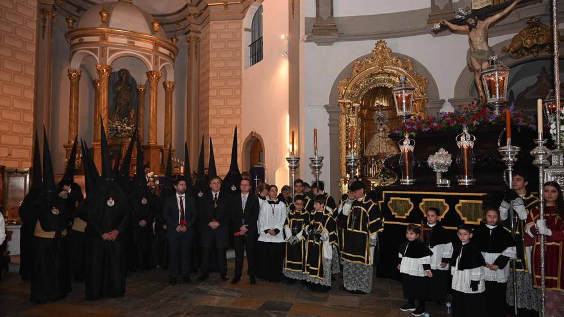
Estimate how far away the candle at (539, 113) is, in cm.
460.2
